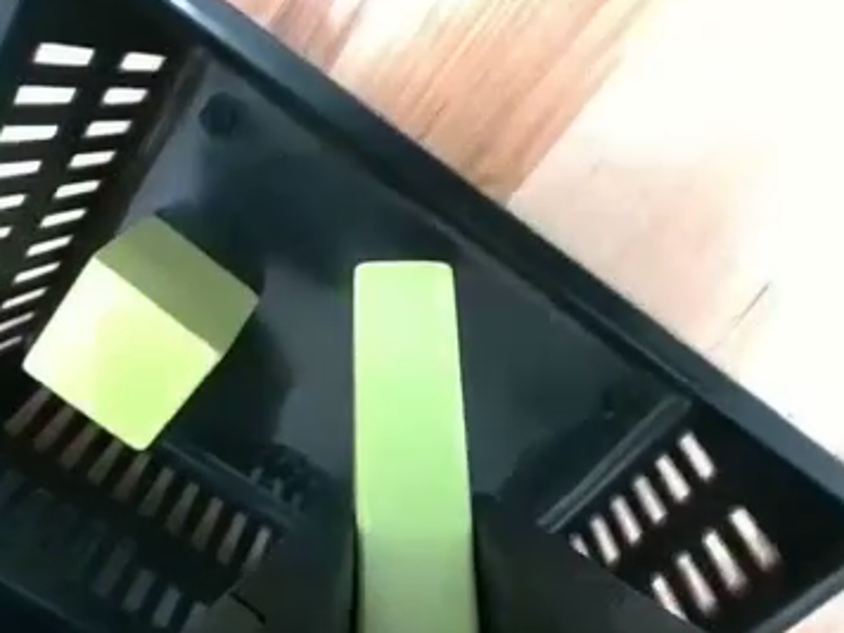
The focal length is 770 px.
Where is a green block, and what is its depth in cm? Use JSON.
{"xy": [150, 316], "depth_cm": 14.3}
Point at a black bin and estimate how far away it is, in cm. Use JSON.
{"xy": [136, 107], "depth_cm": 14.6}
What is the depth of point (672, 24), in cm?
13.8
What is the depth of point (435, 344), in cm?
10.7
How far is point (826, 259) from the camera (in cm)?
15.3
